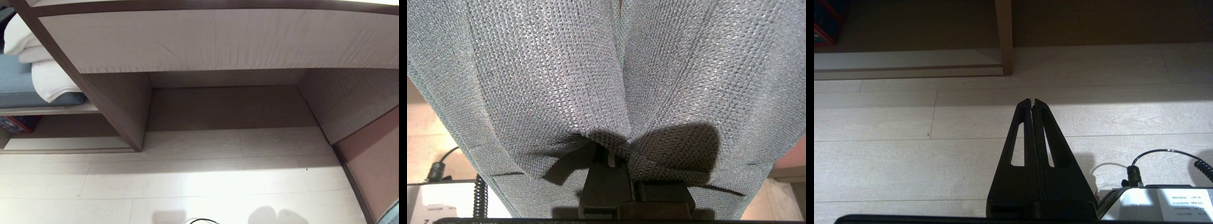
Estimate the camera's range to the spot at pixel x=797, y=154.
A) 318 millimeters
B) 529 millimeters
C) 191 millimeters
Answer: B)
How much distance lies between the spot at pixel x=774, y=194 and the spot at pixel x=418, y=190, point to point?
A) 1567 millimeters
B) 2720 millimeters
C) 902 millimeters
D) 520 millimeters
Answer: C)
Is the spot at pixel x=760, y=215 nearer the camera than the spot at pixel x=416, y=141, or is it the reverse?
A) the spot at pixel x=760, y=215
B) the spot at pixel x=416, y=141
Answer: A)
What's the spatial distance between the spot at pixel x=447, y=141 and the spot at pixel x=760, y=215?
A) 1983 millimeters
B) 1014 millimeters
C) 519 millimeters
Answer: B)
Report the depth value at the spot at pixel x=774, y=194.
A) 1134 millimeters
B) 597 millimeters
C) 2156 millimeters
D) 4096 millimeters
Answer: B)
